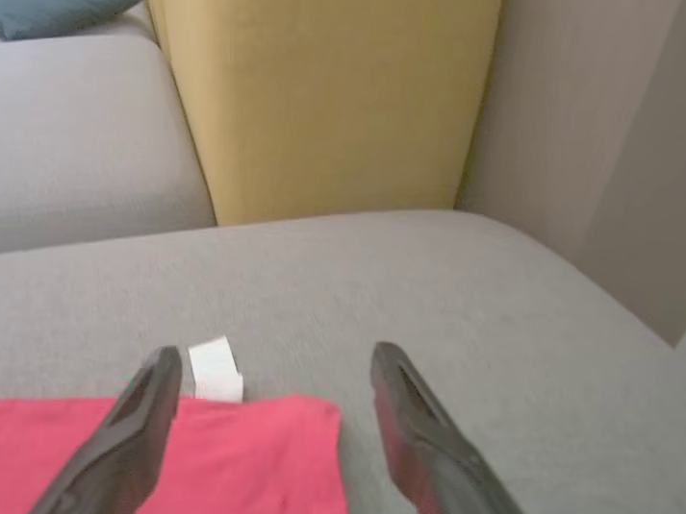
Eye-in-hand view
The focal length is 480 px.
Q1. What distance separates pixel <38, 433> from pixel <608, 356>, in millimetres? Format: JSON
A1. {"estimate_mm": 344}

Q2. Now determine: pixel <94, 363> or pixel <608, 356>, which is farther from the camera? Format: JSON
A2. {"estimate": "pixel <608, 356>"}

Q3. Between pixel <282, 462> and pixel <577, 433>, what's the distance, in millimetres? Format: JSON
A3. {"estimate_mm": 165}

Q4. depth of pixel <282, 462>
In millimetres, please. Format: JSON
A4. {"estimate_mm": 211}

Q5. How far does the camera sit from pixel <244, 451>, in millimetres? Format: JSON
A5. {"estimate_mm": 214}

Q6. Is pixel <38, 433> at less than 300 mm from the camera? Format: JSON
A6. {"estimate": true}

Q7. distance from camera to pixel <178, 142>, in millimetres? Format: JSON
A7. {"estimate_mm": 722}

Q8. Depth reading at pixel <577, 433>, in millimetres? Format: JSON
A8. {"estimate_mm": 267}

